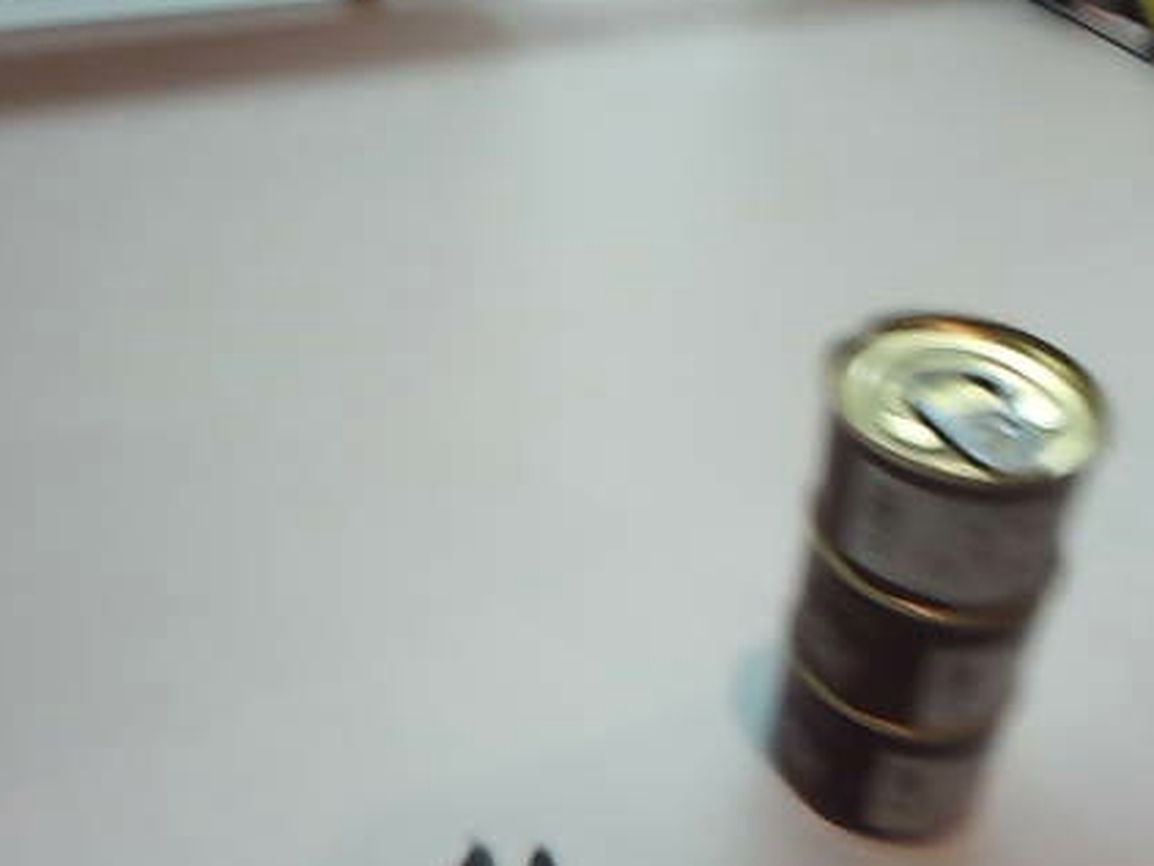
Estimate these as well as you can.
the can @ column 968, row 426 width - 4.7 cm
